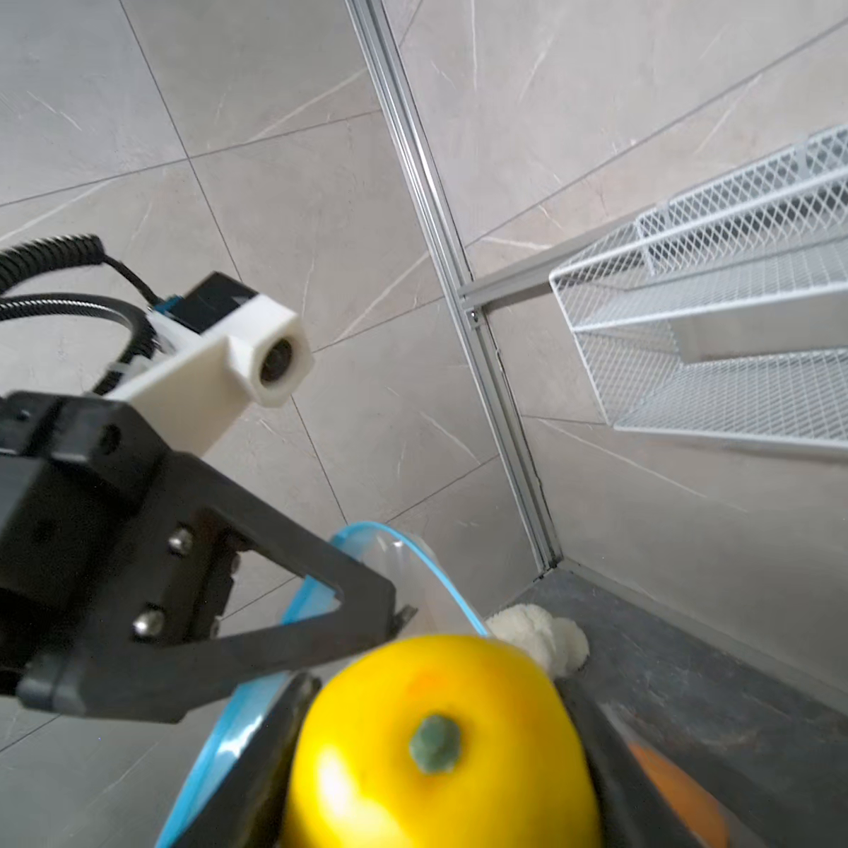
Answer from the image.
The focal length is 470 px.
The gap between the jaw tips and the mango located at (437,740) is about 3cm.
